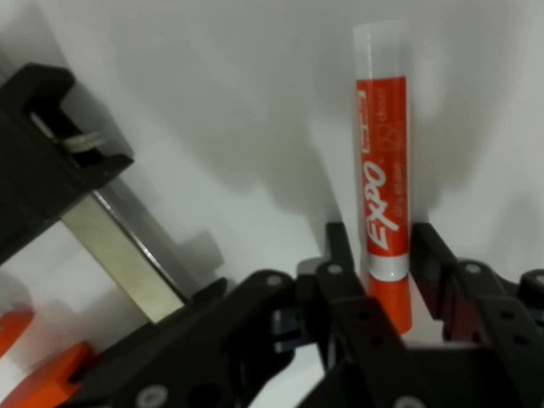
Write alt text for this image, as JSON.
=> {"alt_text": "Black gripper fingers on either side of a red Expo marker on a pale surface"}
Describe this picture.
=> A black robotic gripper is positioned around a red Expo dry erase marker on a pale surface, with a black and metallic object to the left and orange parts at the lower left.
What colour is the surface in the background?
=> White or light grey
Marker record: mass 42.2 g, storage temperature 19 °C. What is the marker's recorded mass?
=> The marker's recorded mass is 42.2 g.
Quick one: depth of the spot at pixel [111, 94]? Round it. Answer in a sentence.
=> The spot at pixel [111, 94] sits about 15 centimetres away.
